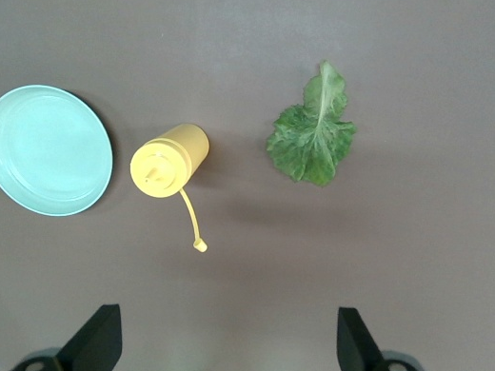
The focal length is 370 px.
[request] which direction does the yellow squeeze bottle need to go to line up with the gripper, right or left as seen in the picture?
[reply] right
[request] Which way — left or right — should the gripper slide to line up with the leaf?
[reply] right
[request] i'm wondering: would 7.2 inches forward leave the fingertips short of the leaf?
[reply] yes
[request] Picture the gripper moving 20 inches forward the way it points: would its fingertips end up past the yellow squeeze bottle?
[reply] yes
